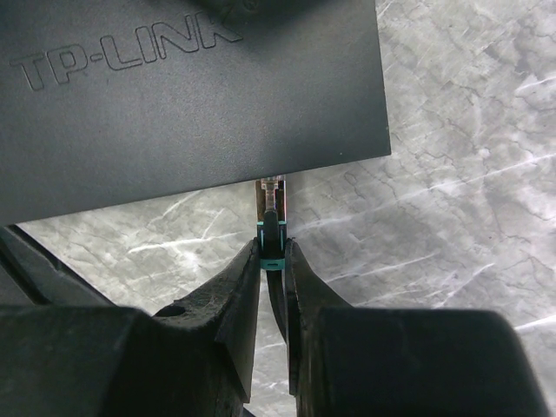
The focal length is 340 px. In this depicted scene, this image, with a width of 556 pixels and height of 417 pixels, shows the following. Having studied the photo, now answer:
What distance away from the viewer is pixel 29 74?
0.112 meters

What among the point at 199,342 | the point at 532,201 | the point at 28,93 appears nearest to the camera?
the point at 199,342

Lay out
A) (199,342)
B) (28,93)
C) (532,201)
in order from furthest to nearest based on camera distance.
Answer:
(532,201) → (28,93) → (199,342)

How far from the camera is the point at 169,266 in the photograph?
0.162 meters

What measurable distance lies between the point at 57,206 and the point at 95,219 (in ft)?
0.101

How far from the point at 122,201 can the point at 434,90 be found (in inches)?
4.87

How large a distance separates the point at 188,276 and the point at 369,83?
11.7 centimetres

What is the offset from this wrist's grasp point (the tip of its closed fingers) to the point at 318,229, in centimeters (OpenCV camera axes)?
(2.0, -0.8, 0.1)

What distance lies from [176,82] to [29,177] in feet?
0.217

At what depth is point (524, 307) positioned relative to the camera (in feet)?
0.514

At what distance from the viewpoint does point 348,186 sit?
0.143 meters

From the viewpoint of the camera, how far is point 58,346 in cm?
3.2

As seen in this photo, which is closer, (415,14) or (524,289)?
(415,14)

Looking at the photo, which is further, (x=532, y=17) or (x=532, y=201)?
(x=532, y=201)

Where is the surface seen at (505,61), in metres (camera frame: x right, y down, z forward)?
(0.080, -0.053, 0.123)

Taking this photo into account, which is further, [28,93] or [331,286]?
[331,286]

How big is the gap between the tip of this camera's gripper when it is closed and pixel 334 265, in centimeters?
3.0

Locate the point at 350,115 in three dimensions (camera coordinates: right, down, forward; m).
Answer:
(0.022, -0.030, 0.112)

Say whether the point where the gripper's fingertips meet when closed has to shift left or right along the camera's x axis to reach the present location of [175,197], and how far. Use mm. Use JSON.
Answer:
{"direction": "left", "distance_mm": 42}

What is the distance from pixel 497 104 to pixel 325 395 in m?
0.135

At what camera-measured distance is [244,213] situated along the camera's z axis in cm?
15.0

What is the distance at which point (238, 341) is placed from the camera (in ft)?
0.275

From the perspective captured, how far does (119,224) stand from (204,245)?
40 mm

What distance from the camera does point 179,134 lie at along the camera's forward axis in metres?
0.115

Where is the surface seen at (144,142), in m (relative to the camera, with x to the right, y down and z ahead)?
(-0.048, -0.022, 0.116)

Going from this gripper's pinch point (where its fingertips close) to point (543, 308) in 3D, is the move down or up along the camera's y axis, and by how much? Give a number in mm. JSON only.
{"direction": "down", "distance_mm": 29}

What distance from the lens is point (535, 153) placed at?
13.3cm
